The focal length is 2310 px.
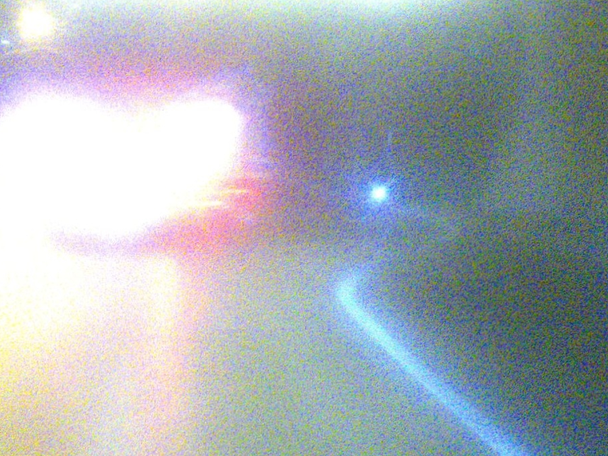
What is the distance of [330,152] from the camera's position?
38.1 metres

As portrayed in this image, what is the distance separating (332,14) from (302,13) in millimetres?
487

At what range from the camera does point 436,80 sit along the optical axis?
38.1 meters

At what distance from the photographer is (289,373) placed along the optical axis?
3808 centimetres

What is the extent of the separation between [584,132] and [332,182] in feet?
13.7

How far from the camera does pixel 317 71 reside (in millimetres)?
38045

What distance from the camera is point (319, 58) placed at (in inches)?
1500

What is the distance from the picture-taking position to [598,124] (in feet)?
125

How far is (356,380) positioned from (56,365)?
4.91m

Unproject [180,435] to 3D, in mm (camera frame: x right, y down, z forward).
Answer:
(-2019, 3368, 37916)

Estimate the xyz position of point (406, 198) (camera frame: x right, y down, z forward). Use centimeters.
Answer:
(169, -49, 3822)

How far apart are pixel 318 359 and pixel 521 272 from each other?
3.62m

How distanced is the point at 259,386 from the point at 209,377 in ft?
2.74

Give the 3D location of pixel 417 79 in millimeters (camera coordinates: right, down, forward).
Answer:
(1858, -2418, 38070)

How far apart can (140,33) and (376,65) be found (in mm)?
3905

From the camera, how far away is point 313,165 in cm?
3805

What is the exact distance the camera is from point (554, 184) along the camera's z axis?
38022 mm

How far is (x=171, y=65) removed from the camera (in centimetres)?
3791
